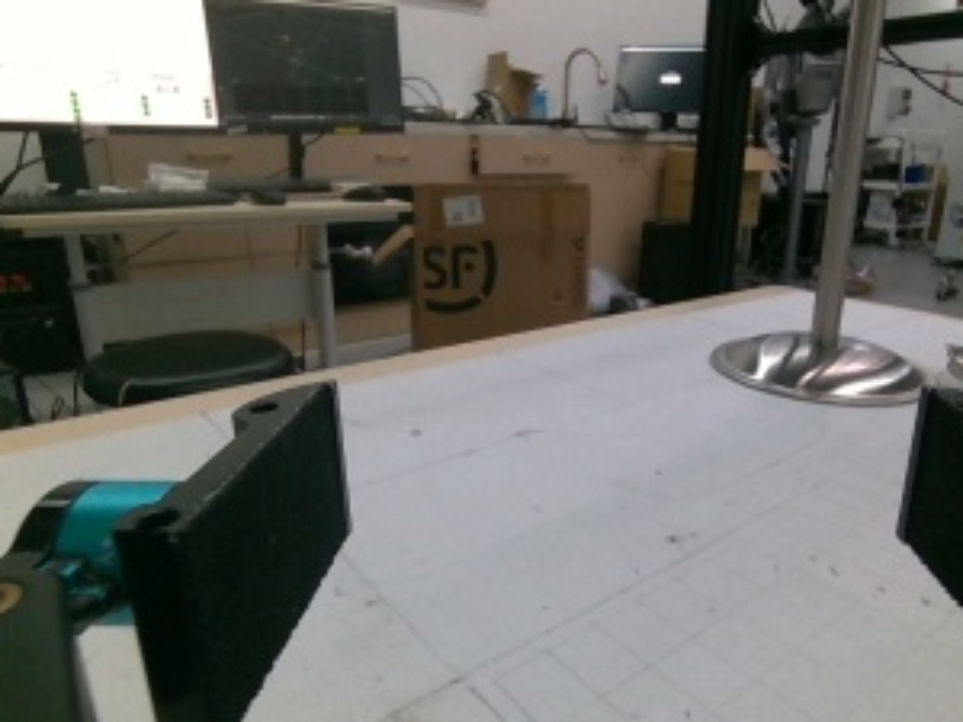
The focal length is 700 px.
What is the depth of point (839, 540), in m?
0.270
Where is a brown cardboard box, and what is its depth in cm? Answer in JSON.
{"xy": [502, 232], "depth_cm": 195.8}
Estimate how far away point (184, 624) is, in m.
0.064
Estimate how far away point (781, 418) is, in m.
0.393
